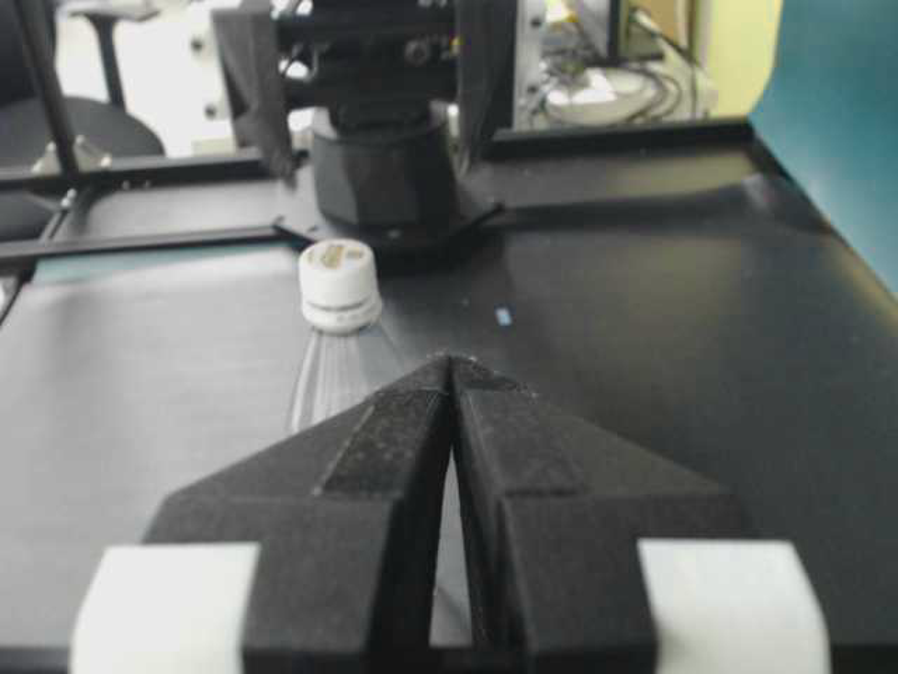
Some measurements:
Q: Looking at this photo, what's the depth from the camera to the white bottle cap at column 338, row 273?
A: 14.1 in
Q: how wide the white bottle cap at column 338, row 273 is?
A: 1.2 in
